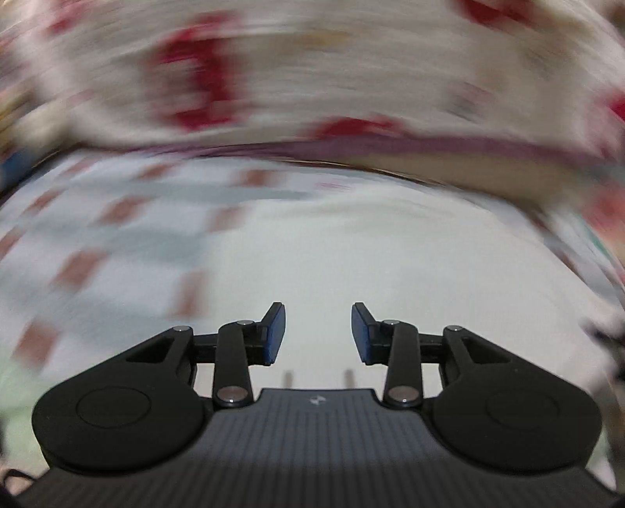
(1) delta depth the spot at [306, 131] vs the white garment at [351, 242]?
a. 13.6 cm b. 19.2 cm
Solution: a. 13.6 cm
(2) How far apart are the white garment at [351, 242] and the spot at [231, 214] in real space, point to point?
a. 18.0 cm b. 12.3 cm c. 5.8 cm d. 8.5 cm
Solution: a. 18.0 cm
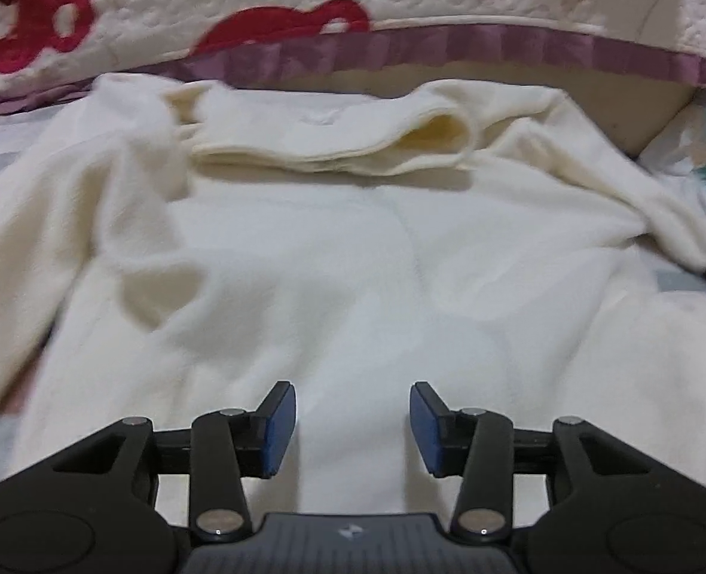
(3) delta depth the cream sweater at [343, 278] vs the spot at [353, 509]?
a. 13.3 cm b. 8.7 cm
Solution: b. 8.7 cm
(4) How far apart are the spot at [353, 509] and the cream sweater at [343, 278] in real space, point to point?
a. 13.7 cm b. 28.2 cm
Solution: a. 13.7 cm
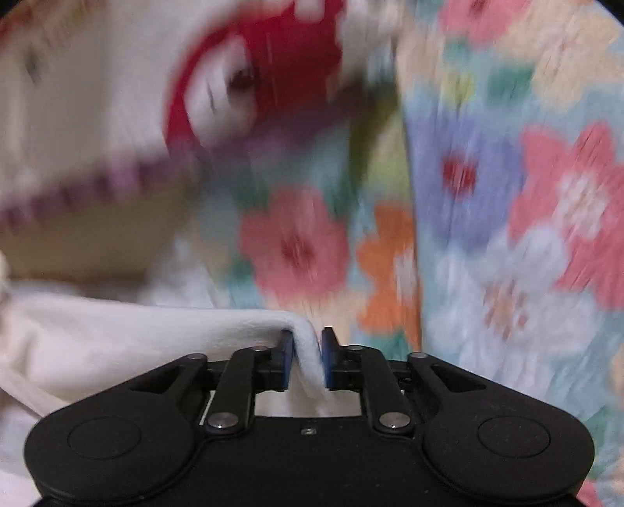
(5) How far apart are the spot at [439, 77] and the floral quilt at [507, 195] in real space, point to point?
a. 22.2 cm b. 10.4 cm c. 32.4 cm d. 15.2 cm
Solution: d. 15.2 cm
